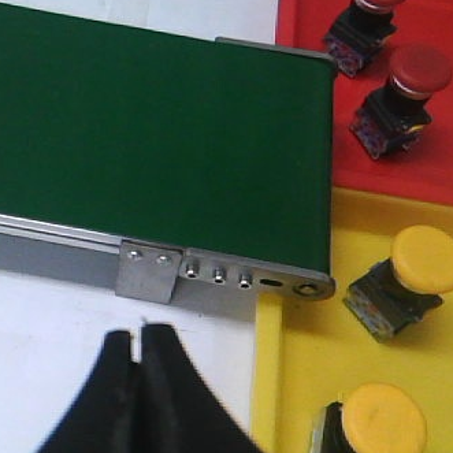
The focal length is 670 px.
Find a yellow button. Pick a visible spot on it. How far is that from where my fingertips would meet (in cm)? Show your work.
Where the fingertips would meet: pixel (151, 381), depth ≈ 11.7 cm
Yellow button: pixel (426, 253), depth ≈ 34.9 cm
Ahead = object depth - fingertip depth = 34.9 - 11.7 = 23.2 cm
Right of the fingertips ≈ 14.7 cm
Down from the fingertips ≈ -0.2 cm
Distance = sqrt(ahead^2 + right^2 + down^2) = sqrt(23.2^2 + 14.7^2 + (-0.2)^2) = 27.5 cm
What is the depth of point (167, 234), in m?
0.35
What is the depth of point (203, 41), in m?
0.42
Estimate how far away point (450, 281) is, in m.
0.34
